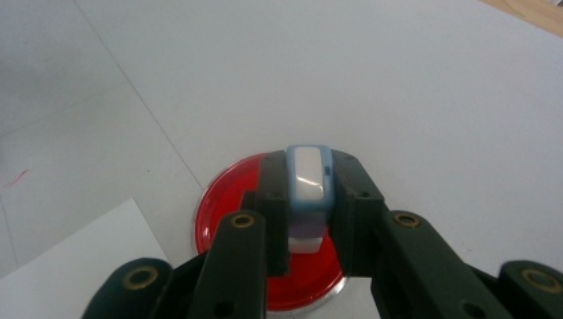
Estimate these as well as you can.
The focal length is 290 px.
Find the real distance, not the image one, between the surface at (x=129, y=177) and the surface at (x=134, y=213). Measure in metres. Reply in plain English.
The distance of the surface at (x=129, y=177) from the surface at (x=134, y=213) is about 0.024 m.

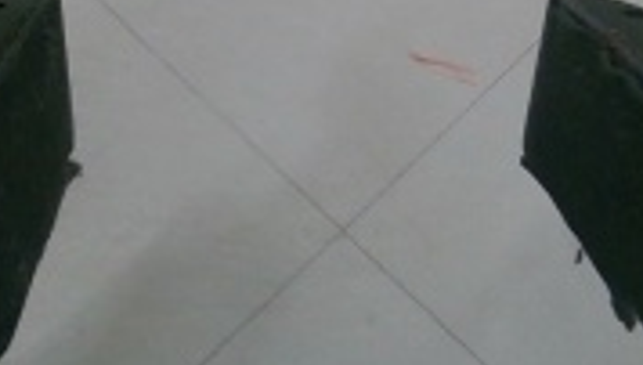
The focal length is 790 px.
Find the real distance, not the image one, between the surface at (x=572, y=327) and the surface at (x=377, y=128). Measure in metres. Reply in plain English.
The distance of the surface at (x=572, y=327) from the surface at (x=377, y=128) is about 0.048 m.

